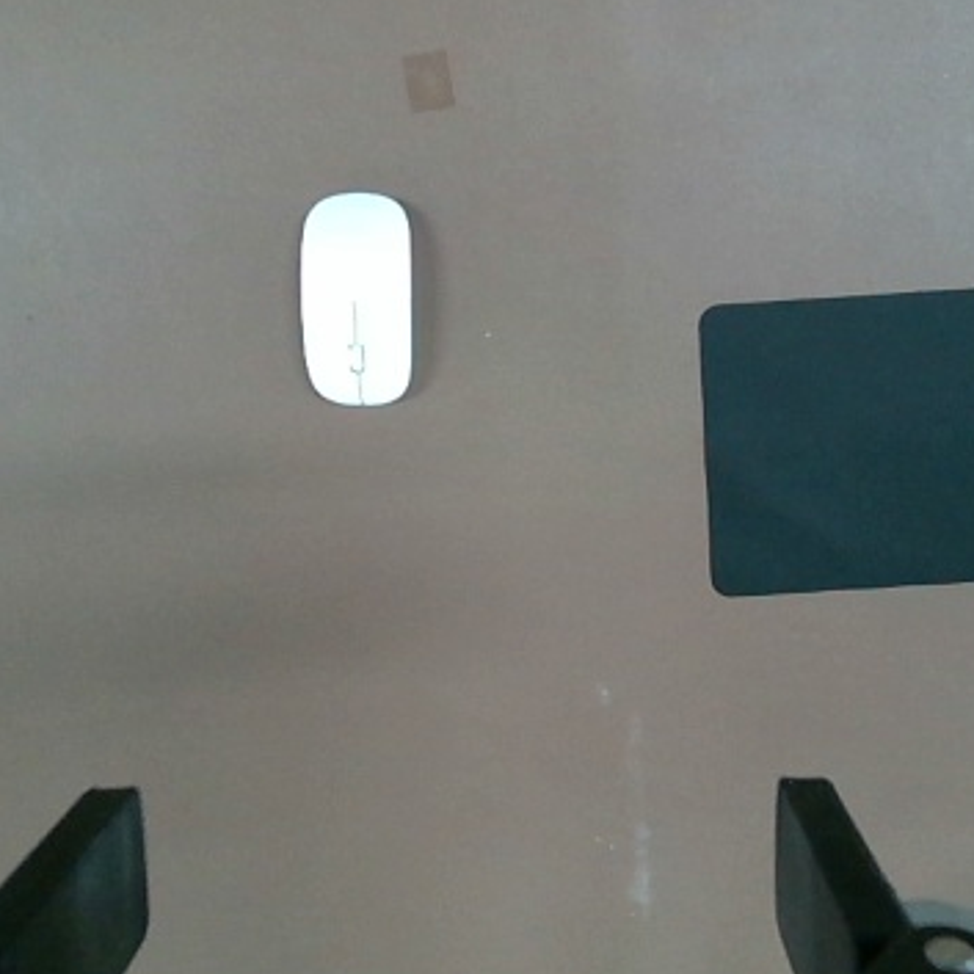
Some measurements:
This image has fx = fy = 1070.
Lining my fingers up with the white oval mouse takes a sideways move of 3.3 in to the left.
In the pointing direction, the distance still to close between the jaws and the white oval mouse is 16.2 in.
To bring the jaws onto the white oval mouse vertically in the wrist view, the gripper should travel 3.6 in up.
